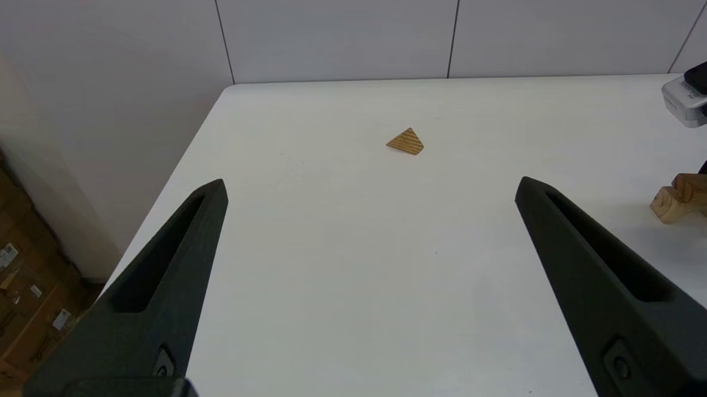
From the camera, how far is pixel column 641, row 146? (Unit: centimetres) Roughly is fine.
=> about 53 cm
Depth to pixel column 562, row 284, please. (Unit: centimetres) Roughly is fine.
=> about 10 cm
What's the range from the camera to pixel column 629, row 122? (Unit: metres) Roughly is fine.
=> about 0.59 m
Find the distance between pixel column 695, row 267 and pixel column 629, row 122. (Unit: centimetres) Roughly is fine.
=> about 30 cm
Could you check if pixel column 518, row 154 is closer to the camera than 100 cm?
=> yes
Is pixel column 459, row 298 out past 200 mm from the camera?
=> yes
